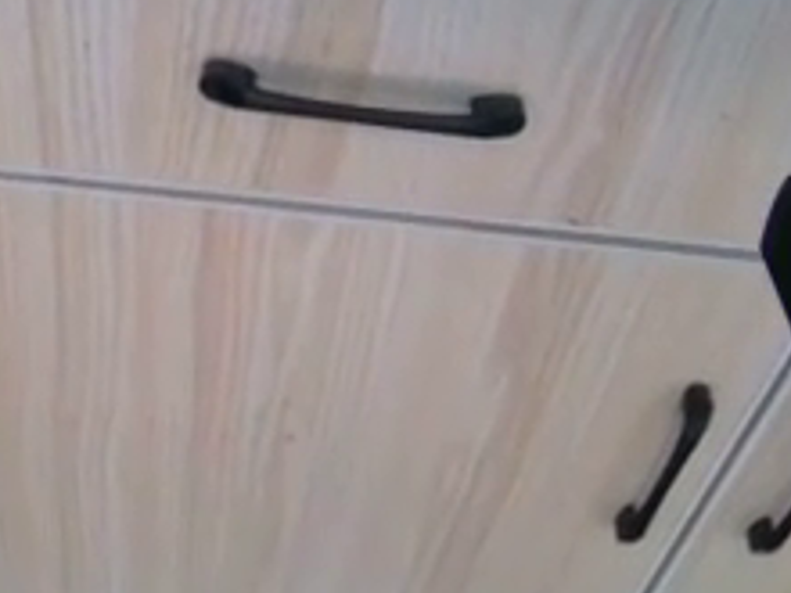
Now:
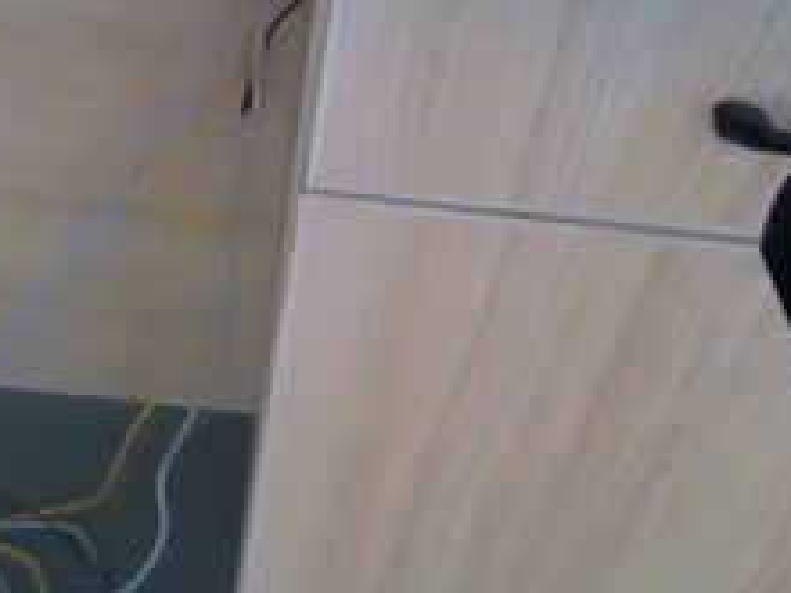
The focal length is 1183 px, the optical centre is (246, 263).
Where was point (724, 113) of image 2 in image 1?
[209, 72]
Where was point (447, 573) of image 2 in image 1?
[121, 548]
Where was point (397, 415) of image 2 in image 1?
[13, 386]
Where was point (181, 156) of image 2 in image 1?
out of view
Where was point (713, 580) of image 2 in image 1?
[380, 553]
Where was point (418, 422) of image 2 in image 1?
[36, 393]
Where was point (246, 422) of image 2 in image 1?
hidden
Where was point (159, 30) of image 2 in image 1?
out of view
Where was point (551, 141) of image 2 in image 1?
[57, 105]
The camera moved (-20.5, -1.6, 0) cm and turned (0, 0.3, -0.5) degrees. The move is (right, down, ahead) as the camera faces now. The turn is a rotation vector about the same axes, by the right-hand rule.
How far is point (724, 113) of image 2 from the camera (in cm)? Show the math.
Match in image 1: (209, 72)
Lens distortion: small
With the camera's turn undone = (209, 72) rotated by (0, -0.3, 0.5) degrees = (204, 72)
Parallax in x = 204 - 724 = -520 px
Pixels from centre = 204 - 246 = -42 px
Depth = (focal length * move right - pixels from centre * move ahead) / parallax = (1183 * (-20.5) - (-42) * 0) / (-520) = (-24251.5 - 0) / (-520) = -24251.5 / (-520) = 46.6 cm
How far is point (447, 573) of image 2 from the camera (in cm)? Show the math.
Match in image 1: (121, 548)
Lens distortion: small
With the camera's turn undone = (121, 548) rotated by (0, -0.3, 0.5) degrees = (112, 547)
Parallax in x = 112 - 447 = -335 px
Pixels from centre = 112 - 246 = -134 px
Depth = (focal length * move right - pixels from centre * move ahead) / parallax = (1183 * (-20.5) - (-134) * 0) / (-335) = (-24251.5 - 0) / (-335) = -24251.5 / (-335) = 72.4 cm
